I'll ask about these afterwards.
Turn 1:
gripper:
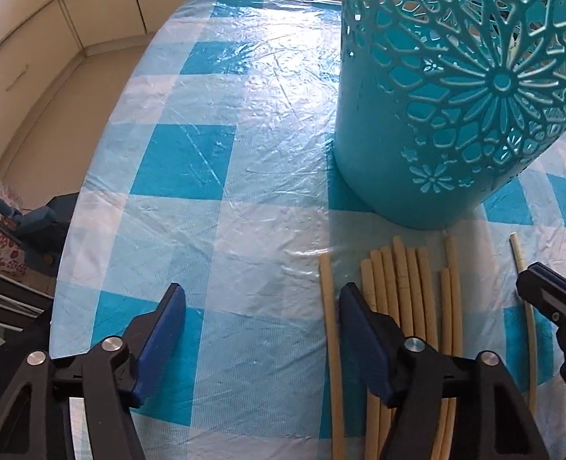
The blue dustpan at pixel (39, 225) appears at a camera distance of 34.0cm.
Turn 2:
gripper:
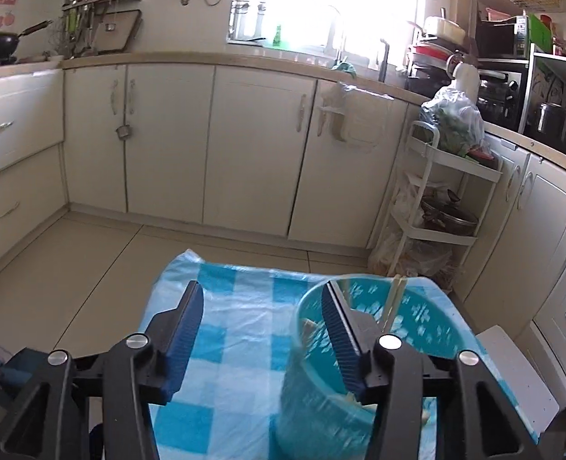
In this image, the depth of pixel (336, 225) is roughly 118.6cm.
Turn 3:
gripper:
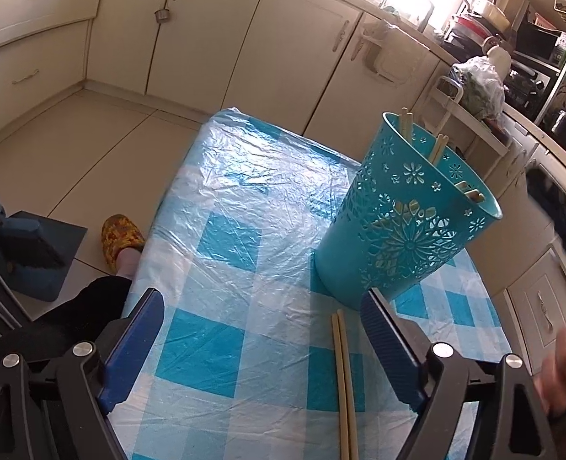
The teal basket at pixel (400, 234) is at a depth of 19.7cm.
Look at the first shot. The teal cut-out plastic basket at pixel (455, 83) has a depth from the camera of 6.3cm.
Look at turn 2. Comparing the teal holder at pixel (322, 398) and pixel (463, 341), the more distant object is pixel (463, 341).
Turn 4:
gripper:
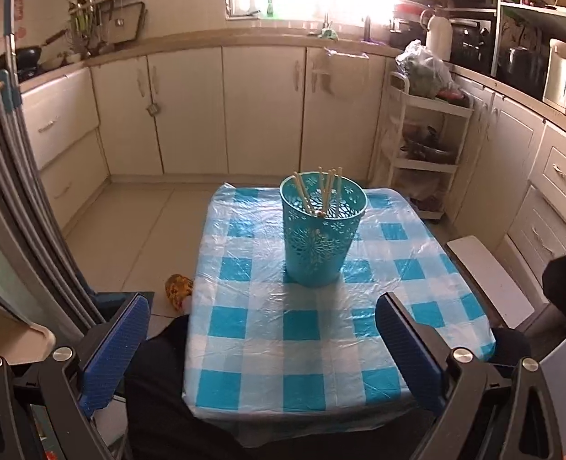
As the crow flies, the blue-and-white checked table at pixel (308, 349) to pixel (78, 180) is 136.2cm.
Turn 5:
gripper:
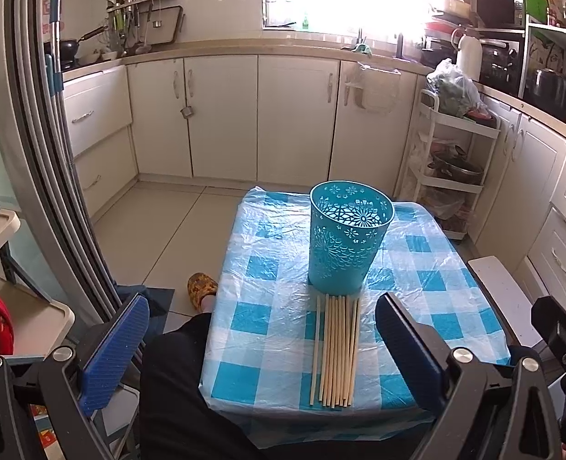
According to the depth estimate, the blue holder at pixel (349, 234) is 37.5cm from the camera.
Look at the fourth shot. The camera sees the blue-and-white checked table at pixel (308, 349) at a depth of 38.1cm.
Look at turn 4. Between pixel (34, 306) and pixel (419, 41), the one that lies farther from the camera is pixel (419, 41).
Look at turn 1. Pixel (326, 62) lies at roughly 20.0cm from the camera.
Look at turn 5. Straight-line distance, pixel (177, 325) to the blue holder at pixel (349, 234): 71.3cm.
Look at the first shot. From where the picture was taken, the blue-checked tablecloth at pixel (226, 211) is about 14.1cm away.
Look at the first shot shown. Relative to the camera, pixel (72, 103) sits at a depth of 78.0cm.
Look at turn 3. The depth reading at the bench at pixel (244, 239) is 26.9cm.
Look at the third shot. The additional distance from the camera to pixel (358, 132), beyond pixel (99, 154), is 31.1cm.
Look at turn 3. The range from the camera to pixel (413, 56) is 76.2cm.
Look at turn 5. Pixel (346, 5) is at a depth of 130.3cm.
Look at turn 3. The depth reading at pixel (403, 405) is 20.6cm.
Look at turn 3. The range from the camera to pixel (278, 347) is 20.7cm.
